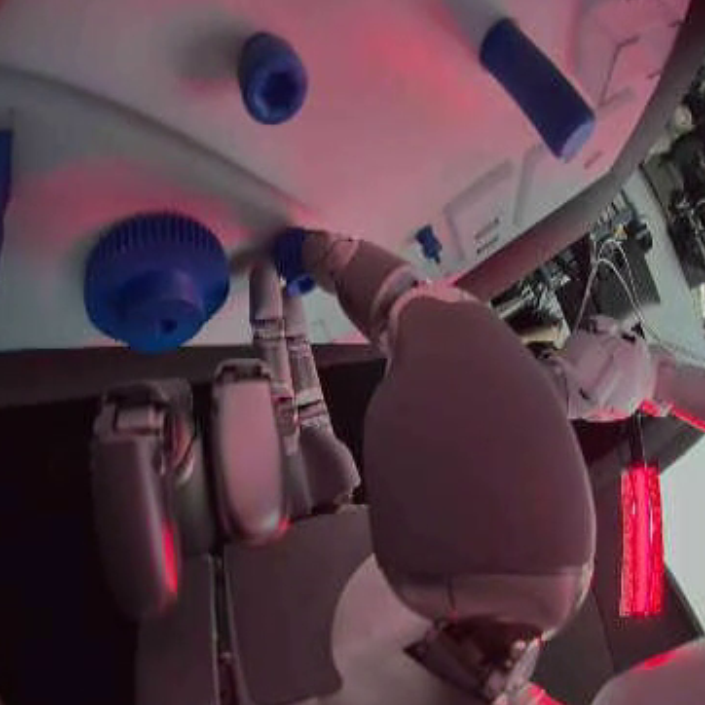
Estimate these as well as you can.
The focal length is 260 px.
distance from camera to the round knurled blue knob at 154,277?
0.078 m
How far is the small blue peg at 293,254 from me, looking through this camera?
0.119 m
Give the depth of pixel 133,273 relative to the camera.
0.073 m
